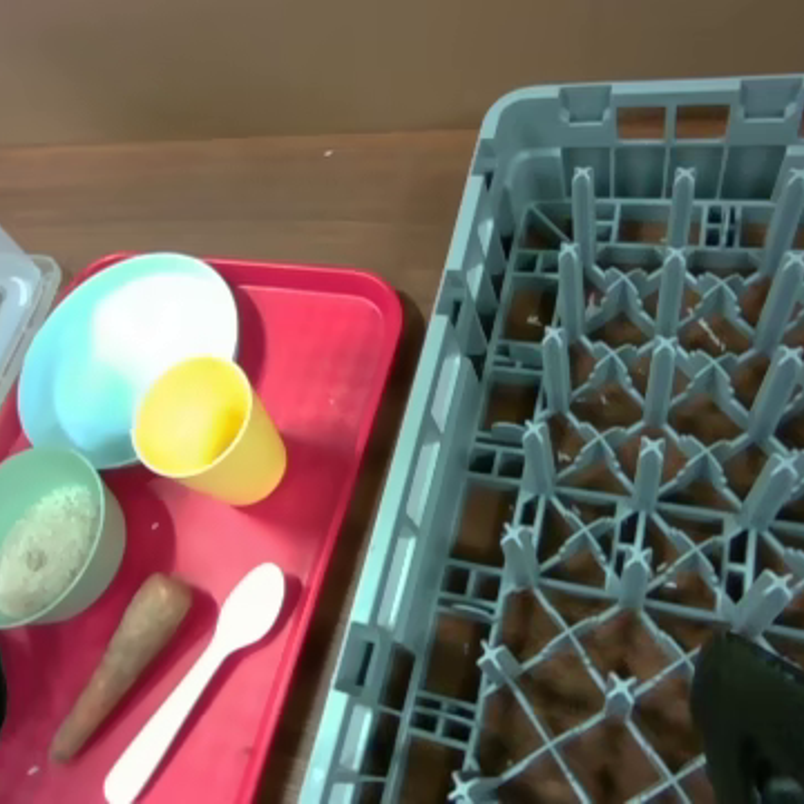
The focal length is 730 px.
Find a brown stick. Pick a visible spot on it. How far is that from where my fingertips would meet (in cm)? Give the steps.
Where the fingertips would meet: pixel (346, 667), depth ~ 9.5 cm
Brown stick: pixel (159, 606), depth ~ 42.4 cm
Forward = object depth - fingertip depth = 42.4 - 9.5 = 32.9 cm
Right of the fingertips ~ -11.0 cm
Down from the fingertips ~ 8.6 cm
Total distance = sqrt(forward**2 + right**2 + down**2) = sqrt(32.9**2 + (-11.0)**2 + 8.6**2) = 35.7 cm
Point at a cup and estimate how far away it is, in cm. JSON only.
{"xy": [233, 456], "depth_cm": 40.2}
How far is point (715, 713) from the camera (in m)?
0.09
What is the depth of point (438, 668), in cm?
38.7
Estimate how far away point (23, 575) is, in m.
0.48
